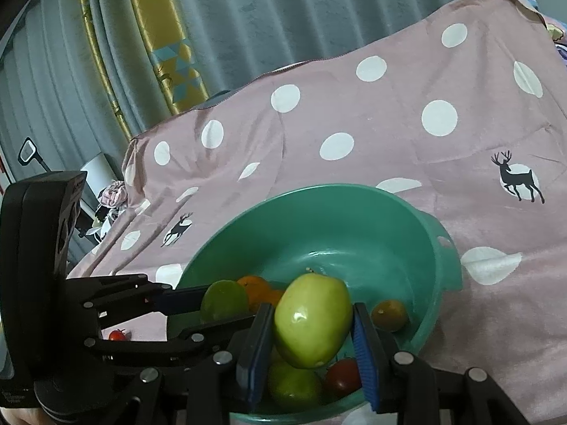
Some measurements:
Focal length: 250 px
- Camera distance of the brighter red tomato at pixel <342, 377>, in cm? Digits only.
= 15.1
- the light green apple at pixel <314, 309>, width
Measure in cm. Digits only.
= 3.2
